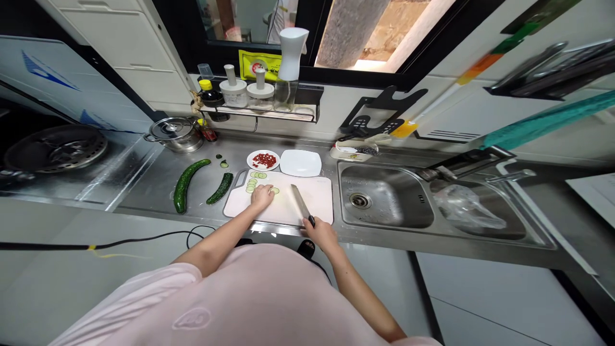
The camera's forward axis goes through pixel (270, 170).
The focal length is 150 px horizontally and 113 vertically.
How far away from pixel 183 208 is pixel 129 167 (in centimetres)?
38.9

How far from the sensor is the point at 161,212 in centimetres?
57.1

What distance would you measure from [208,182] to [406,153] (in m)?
0.921

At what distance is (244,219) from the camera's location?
16.90 inches

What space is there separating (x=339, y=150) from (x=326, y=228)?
0.424 metres

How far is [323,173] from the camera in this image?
659mm

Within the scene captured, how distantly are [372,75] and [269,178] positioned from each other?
586 mm

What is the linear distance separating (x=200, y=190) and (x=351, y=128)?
662 mm

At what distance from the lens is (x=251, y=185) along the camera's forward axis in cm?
60.8

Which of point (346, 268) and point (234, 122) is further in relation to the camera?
point (234, 122)

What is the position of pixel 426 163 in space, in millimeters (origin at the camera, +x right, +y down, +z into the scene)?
(725, -42, 710)

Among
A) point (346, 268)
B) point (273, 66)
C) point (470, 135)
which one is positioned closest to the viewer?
point (346, 268)

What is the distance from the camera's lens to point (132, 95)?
1.792ft

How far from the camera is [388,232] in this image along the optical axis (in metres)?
0.499

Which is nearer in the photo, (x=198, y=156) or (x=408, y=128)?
(x=408, y=128)

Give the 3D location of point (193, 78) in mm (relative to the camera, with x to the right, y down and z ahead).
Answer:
(-247, -392, 493)

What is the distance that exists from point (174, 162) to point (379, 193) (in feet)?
3.477

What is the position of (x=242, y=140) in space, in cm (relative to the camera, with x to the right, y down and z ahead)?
(-15.2, -21.2, 81.8)

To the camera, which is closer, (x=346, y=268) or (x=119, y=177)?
(x=346, y=268)

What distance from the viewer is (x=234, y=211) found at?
545 millimetres

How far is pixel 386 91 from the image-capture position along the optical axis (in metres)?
0.427

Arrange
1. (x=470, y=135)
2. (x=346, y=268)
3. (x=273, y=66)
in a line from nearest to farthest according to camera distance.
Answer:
(x=346, y=268)
(x=273, y=66)
(x=470, y=135)

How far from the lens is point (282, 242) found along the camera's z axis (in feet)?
4.185
